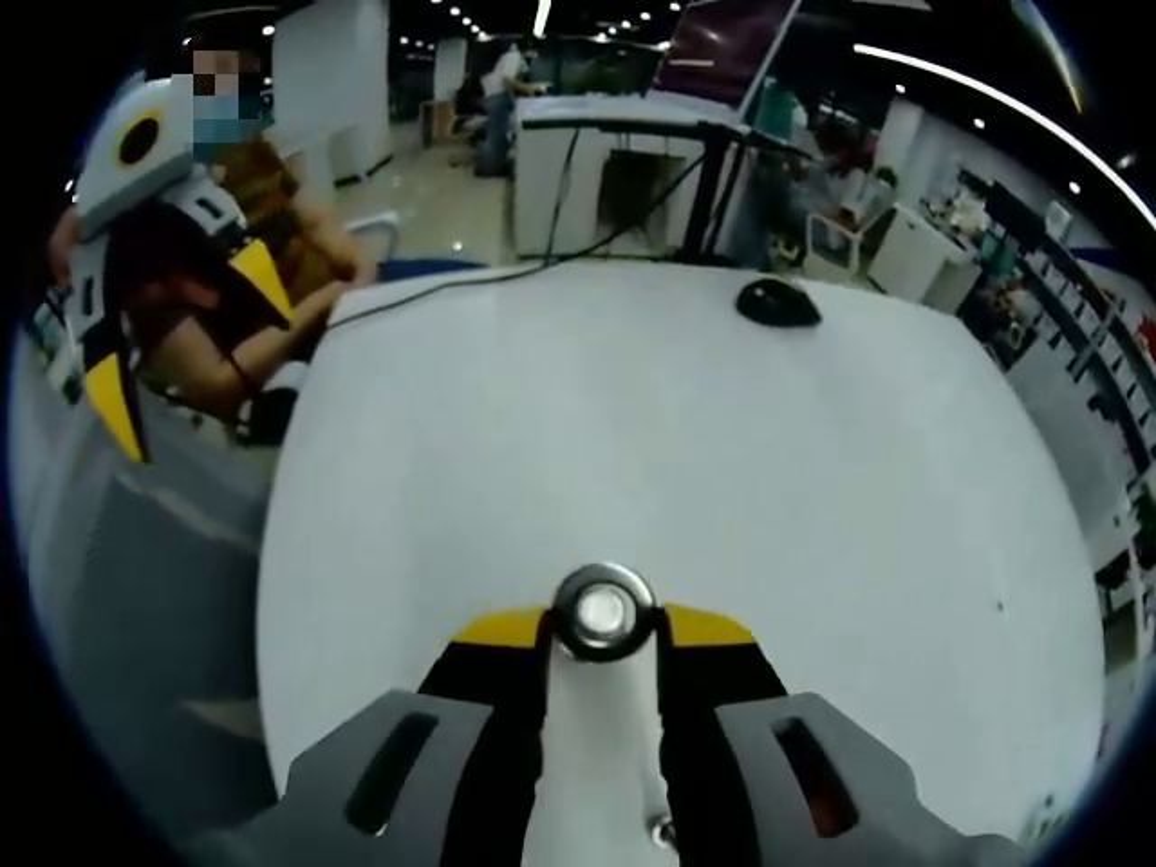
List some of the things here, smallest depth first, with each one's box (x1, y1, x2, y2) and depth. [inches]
white desk: [258, 264, 1104, 867]; 9.7 in
black computer mouse: [735, 278, 822, 327]; 13.5 in
white chair: [345, 211, 399, 258]; 29.0 in
white chair: [804, 204, 890, 284]; 55.5 in

